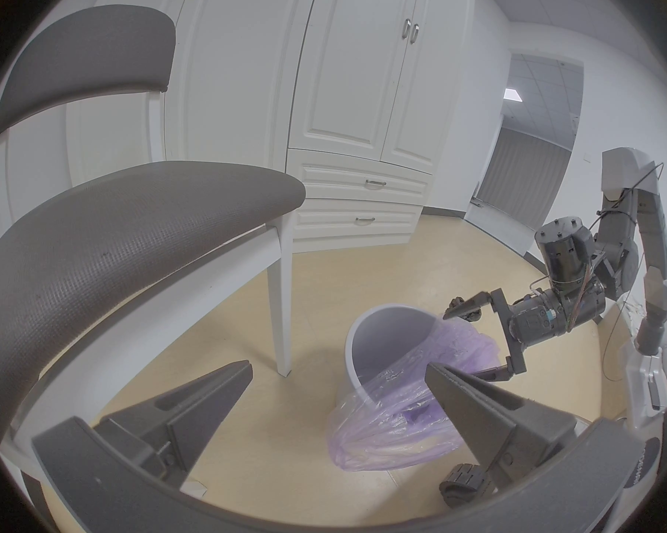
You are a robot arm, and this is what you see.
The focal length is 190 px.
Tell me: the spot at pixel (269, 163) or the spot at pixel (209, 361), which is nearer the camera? The spot at pixel (209, 361).
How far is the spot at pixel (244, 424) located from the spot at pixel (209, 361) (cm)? 18.5cm.
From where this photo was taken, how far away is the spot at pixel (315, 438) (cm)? 31.7cm.
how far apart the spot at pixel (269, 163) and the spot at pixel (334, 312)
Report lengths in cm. 55.6cm.
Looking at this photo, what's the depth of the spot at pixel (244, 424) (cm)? 31.1cm.
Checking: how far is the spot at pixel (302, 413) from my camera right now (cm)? 35.8cm.
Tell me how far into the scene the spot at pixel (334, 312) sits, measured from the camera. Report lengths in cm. 62.6cm.
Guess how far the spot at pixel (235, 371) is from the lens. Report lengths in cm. 7.7cm.
